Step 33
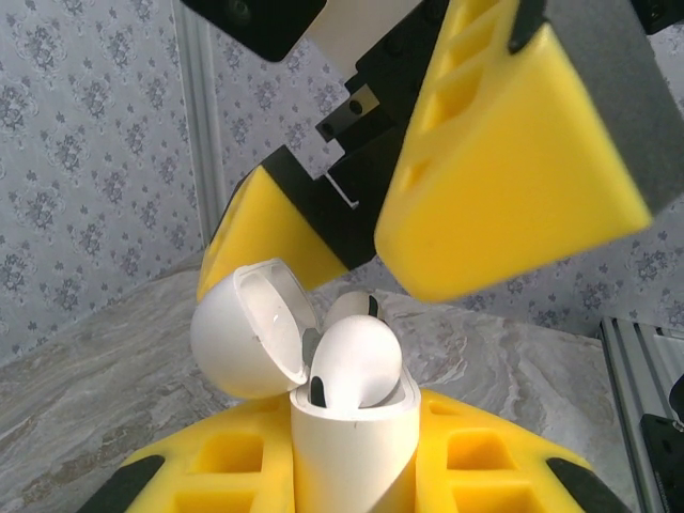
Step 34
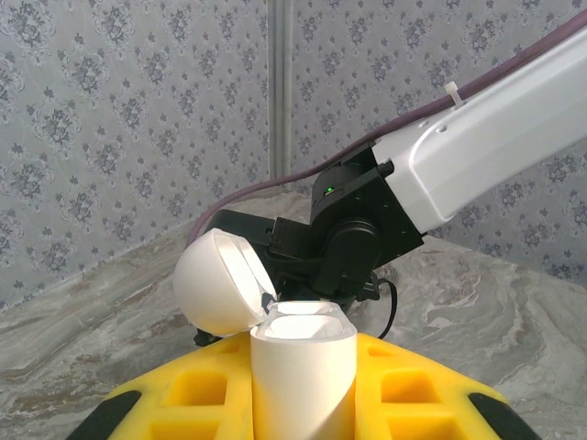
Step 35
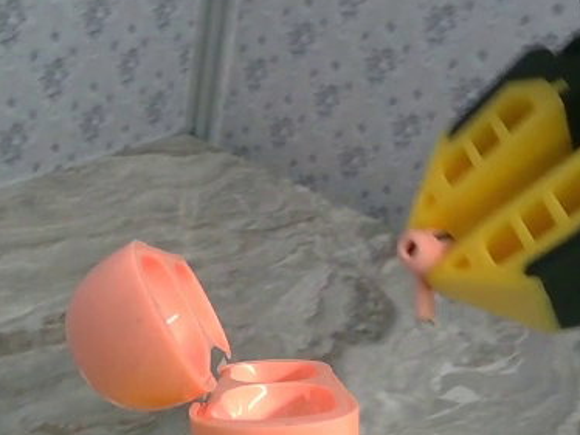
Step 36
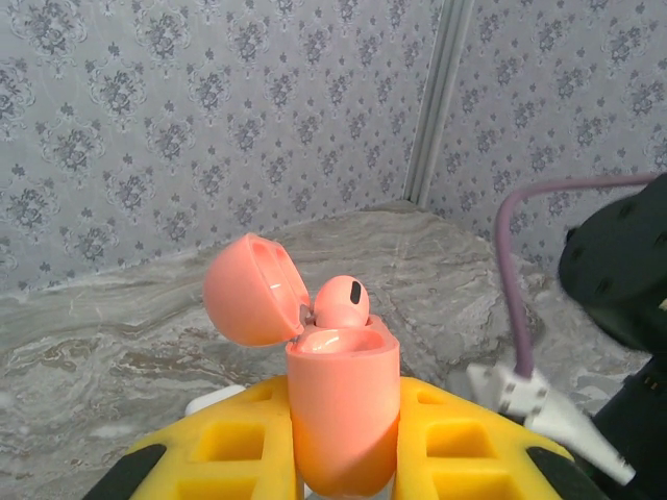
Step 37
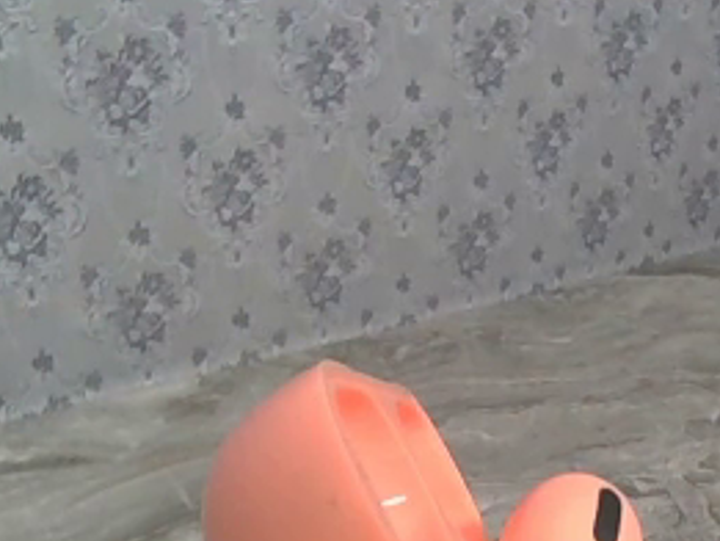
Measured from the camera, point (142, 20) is 0.58 meters away.
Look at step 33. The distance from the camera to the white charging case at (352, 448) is 0.06 meters.
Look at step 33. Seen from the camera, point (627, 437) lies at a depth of 0.45 meters.
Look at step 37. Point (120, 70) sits 0.58 meters from the camera.
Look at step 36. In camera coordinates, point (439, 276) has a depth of 0.65 meters.
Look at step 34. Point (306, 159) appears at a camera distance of 0.93 meters.
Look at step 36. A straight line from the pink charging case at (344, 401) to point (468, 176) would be 0.87 meters long.
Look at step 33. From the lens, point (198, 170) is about 0.82 meters away.
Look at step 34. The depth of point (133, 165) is 0.62 meters.
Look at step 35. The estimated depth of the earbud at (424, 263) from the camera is 0.16 meters.
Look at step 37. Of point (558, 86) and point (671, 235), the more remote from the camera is point (671, 235).
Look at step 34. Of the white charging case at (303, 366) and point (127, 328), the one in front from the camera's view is the white charging case at (303, 366).
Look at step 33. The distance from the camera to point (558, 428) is 0.46 meters.
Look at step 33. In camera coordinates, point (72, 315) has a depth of 0.62 meters.
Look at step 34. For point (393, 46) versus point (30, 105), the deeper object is point (393, 46).
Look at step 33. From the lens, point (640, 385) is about 0.51 meters away.
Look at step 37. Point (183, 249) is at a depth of 0.64 meters.
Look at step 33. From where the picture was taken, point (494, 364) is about 0.55 meters away.
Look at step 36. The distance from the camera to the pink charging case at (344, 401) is 0.07 meters.
